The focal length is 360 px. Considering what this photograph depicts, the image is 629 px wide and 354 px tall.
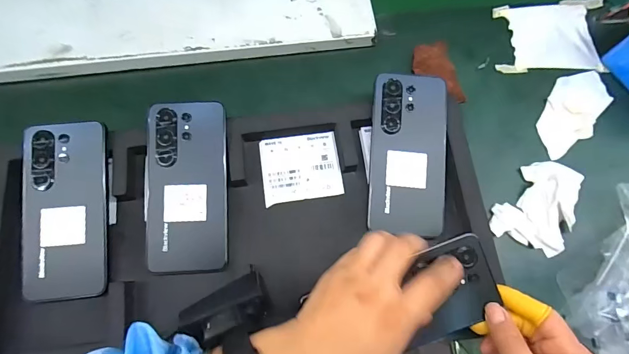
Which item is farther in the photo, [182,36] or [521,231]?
[182,36]

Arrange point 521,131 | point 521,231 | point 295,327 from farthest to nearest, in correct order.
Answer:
point 521,131 → point 521,231 → point 295,327

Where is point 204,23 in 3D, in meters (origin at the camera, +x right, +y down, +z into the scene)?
(-0.132, -0.186, 0.440)

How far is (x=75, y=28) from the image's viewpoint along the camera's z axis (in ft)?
1.406

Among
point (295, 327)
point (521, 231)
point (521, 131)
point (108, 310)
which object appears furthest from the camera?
point (521, 131)

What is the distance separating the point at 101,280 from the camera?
34.0cm

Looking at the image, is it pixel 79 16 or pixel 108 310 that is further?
pixel 79 16

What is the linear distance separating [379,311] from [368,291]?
0.015 meters

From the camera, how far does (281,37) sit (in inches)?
17.07

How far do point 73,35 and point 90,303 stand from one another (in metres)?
0.306

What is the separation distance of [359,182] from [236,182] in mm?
128

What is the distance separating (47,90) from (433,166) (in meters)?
0.438

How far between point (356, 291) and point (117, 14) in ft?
1.375

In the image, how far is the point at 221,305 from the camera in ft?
0.922

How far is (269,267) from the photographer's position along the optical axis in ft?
1.194

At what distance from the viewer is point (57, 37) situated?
0.431 meters

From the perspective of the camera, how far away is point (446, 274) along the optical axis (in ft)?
0.899

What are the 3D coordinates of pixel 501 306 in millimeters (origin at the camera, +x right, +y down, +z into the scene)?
(163, 113, 318)

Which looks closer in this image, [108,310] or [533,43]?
[108,310]

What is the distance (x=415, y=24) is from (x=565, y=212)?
0.279 m

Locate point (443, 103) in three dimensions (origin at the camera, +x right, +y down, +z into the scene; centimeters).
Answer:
(13.7, -7.8, 38.8)

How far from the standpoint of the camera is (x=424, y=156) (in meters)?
0.376

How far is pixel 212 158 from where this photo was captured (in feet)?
1.202
